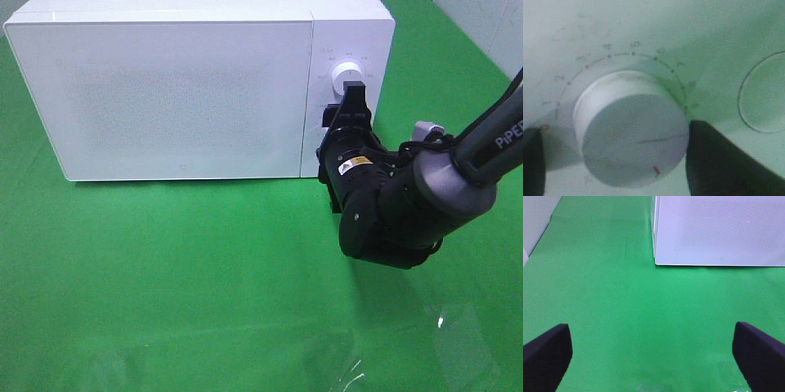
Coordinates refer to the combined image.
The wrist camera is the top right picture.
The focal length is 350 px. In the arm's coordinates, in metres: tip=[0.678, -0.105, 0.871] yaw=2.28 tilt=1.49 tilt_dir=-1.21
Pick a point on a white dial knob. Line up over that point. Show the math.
White dial knob: at (630, 129)
Where the gripper would land: (606, 150)
Gap right in the image ~ 0.011 m
Gap up in the image ~ 0.009 m
Image right, in the arm's axes = (cos(yaw), sin(yaw)) = (cos(2.28), sin(2.28)) = (-0.651, 0.759)
Image up, in the arm's axes = (-sin(yaw), cos(yaw)) = (-0.759, -0.651)
Move = gap right * image right + gap up * image up = 0.011 * (-0.651, 0.759) + 0.009 * (-0.759, -0.651) = (-0.014, 0.002) m
New position = tip + move = (0.678, -0.105) + (-0.014, 0.002) = (0.664, -0.103) m
Distance to move = sqrt((-0.014)**2 + 0.002**2) = 0.014 m
Lined up before the move (within 0.02 m)? 0.014 < 0.02, so yes
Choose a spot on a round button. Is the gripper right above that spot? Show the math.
Round button: at (779, 89)
Where the gripper would land: (606, 150)
Gap right in the image ~ -0.005 m (measured in the arm's xy plane; from this camera angle, the point appears right of the landing spot)
Gap up in the image ~ 0.020 m
Image right, in the arm's axes = (cos(yaw), sin(yaw)) = (cos(2.28), sin(2.28)) = (-0.651, 0.759)
Image up, in the arm's axes = (-sin(yaw), cos(yaw)) = (-0.759, -0.651)
Move = gap right * image right + gap up * image up = -0.005 * (-0.651, 0.759) + 0.020 * (-0.759, -0.651) = (-0.012, -0.017) m
New position = tip + move = (0.678, -0.105) + (-0.012, -0.017) = (0.666, -0.122) m
Distance to move = sqrt((-0.012)**2 + (-0.017)**2) = 0.021 m
Lined up (within 0.02 m)? 0.021 >= 0.02, so no
